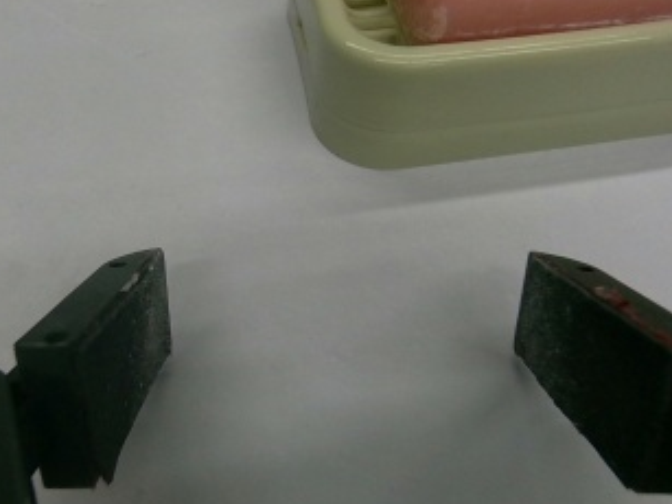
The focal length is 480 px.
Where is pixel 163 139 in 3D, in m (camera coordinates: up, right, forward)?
(0.032, -0.050, 0.132)

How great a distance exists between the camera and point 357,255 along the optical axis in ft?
0.39

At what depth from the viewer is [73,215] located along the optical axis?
0.388ft

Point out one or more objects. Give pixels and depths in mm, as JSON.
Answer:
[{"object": "soap", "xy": [557, 12], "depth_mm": 111}]

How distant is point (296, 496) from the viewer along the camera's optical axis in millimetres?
91

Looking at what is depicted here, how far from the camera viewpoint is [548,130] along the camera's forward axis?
13.0cm

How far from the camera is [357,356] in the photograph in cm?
10.5

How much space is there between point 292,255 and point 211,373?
0.03 metres

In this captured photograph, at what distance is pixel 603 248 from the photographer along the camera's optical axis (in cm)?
12.2

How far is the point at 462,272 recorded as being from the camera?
4.60 inches

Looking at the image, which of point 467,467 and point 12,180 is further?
point 12,180

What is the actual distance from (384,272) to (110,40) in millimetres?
119

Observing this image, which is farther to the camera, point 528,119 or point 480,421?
point 528,119

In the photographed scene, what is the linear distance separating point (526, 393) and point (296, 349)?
5.0 centimetres

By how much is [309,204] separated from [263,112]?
0.04m

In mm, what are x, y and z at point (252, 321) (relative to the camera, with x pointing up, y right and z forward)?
(-16, -19, 108)

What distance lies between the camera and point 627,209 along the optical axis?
128 millimetres
